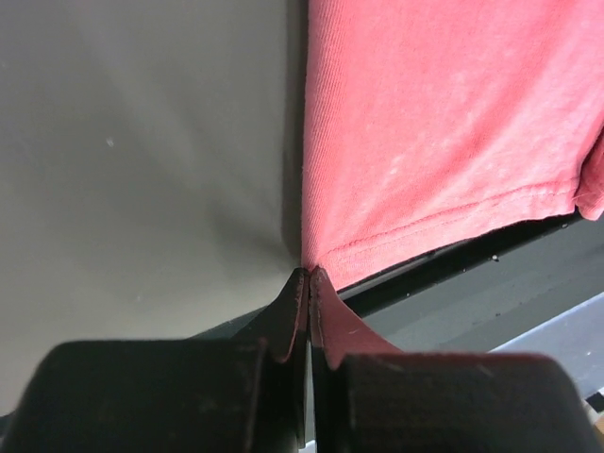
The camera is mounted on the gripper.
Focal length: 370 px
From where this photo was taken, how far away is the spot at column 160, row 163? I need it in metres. 0.108 m.
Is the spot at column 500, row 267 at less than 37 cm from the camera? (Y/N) Y.
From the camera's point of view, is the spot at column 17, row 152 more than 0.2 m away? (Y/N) N.
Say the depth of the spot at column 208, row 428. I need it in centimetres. 2.9 cm.
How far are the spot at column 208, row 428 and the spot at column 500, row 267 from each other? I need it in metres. 0.235 m.
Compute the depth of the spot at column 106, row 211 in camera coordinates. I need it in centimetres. 11.0 cm.
